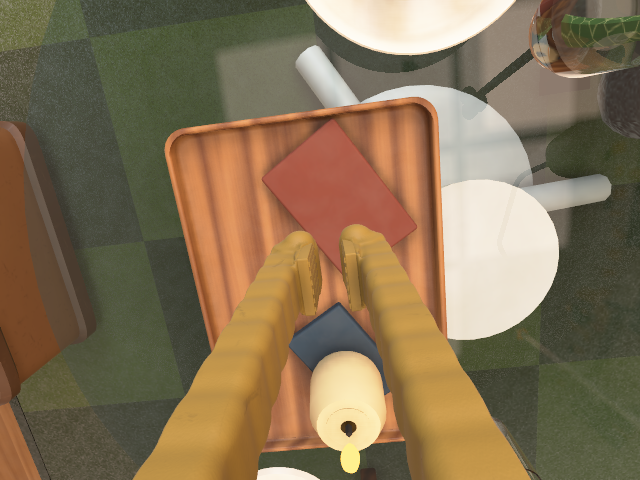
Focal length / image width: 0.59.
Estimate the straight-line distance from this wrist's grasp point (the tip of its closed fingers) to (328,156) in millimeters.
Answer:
275

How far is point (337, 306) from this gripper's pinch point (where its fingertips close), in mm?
315

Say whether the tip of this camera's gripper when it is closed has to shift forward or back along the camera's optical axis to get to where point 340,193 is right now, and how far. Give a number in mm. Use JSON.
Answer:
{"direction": "forward", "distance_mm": 261}

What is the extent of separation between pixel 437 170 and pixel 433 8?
0.182m

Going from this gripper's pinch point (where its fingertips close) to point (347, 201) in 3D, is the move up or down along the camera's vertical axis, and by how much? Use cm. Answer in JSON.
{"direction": "up", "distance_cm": 6.4}

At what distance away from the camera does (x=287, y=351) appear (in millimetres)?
159

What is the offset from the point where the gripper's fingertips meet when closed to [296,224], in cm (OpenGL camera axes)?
(-3.8, 3.5, -28.8)

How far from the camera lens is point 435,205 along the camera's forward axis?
1.615 feet

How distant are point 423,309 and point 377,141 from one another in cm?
38.7

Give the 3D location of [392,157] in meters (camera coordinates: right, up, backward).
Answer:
(0.093, 0.106, -0.493)

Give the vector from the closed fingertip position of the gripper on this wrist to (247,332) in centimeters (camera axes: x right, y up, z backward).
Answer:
(-3.1, -1.8, 10.0)

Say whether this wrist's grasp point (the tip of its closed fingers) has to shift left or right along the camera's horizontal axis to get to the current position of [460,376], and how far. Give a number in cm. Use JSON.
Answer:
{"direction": "right", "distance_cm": 2.9}

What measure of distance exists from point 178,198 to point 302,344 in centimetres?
26.4

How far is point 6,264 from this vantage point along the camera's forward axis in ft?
2.683

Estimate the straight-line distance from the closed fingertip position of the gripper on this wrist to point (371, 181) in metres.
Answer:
0.276

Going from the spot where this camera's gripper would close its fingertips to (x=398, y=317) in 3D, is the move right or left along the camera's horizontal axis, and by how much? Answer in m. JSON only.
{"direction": "right", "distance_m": 0.020}

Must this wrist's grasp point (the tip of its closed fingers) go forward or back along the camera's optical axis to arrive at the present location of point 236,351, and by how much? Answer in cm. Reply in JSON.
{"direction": "back", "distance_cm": 11.0}

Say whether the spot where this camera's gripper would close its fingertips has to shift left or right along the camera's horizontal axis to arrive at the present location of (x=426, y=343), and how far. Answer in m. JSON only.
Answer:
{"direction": "right", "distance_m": 0.025}

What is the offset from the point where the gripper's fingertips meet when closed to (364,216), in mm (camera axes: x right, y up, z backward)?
(52, 45, -268)

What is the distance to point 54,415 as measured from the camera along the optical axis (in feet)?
3.964
